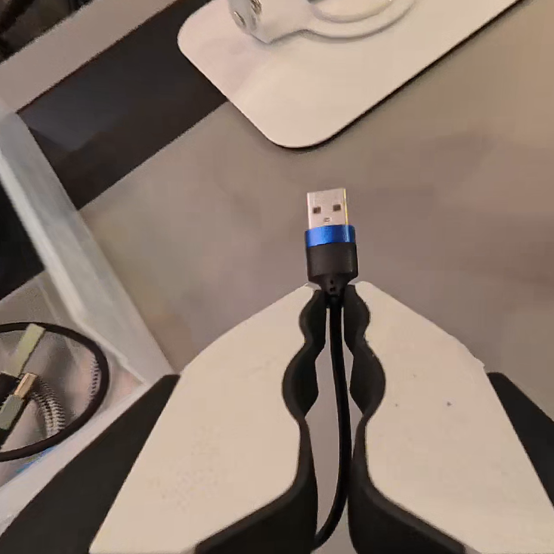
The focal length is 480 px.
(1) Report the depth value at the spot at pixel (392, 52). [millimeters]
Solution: About 311 mm.
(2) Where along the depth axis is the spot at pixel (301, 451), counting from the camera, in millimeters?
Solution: About 75 mm.
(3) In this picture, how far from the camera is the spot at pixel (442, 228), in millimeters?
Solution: About 248 mm.
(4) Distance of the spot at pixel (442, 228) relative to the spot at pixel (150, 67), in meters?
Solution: About 0.251 m.
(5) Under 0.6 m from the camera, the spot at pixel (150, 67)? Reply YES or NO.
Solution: YES.
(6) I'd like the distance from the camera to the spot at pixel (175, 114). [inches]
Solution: About 13.7 in.
